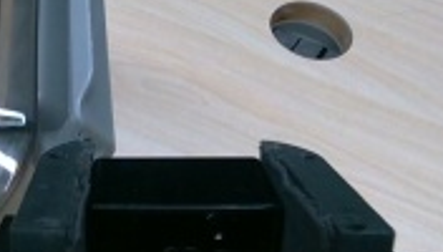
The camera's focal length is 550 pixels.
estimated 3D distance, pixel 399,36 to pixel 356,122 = 0.080 meters.
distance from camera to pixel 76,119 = 0.119 meters.
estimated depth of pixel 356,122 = 0.308 meters.
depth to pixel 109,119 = 0.129 meters.
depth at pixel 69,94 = 0.123 meters.
